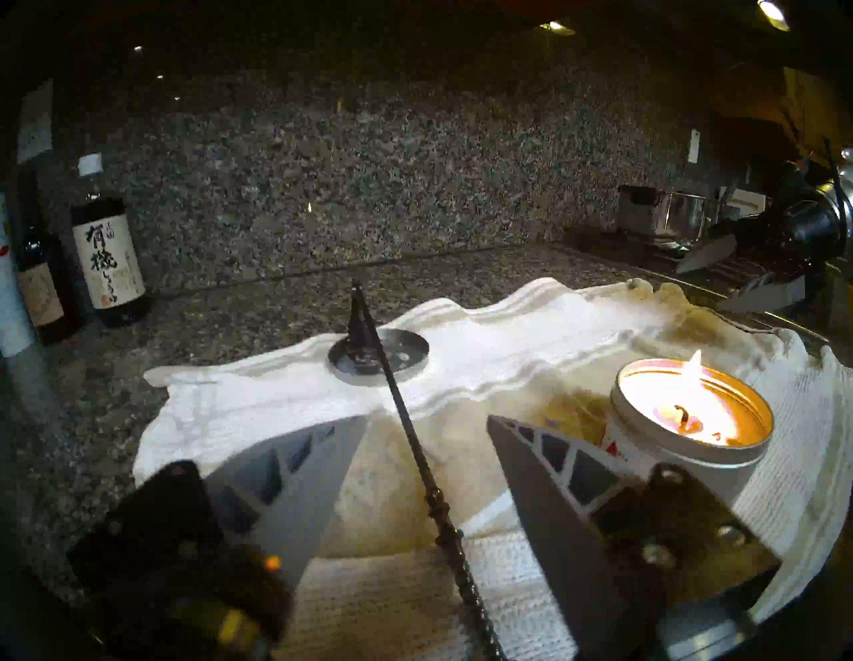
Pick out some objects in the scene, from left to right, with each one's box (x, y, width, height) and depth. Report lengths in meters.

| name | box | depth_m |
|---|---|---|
| white towel | [134, 278, 719, 381] | 0.283 |
| round metal lid | [328, 329, 101, 56] | 0.272 |
| lit candle tin | [602, 352, 171, 152] | 0.139 |

